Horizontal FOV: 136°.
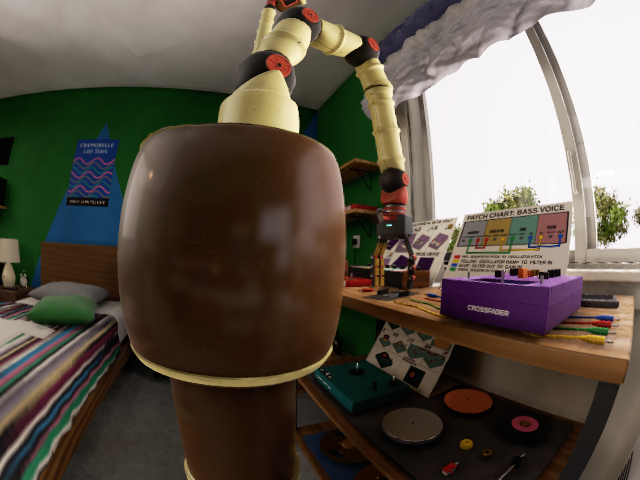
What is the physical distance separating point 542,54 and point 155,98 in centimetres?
283.3

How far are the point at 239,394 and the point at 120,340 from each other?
173.9 centimetres

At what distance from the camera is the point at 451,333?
0.376 metres

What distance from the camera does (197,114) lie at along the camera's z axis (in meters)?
2.141

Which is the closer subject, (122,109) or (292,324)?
(292,324)

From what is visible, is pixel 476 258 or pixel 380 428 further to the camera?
pixel 476 258

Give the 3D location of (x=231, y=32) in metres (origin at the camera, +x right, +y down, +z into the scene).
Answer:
(-0.622, -1.457, 1.436)

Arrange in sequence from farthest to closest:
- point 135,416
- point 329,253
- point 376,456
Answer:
1. point 135,416
2. point 376,456
3. point 329,253

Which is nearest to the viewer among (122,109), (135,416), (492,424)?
(492,424)

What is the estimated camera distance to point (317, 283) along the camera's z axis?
33.5cm

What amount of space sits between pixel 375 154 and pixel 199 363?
1633mm

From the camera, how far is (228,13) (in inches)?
49.04

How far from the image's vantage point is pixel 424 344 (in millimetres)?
956

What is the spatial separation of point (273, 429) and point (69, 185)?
2.617 metres

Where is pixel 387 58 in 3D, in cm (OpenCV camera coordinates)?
(38.7, -103.9, 127.4)

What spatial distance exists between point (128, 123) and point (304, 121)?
174.0 cm

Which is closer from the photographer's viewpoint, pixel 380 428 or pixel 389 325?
pixel 380 428

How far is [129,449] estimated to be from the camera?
0.783 m

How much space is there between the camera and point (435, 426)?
570mm

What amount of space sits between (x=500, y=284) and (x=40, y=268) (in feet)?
9.854

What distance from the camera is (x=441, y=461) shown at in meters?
0.455

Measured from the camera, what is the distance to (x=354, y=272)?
109.8cm

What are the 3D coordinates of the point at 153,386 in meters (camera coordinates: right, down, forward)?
(-1.173, 1.032, 1.456)
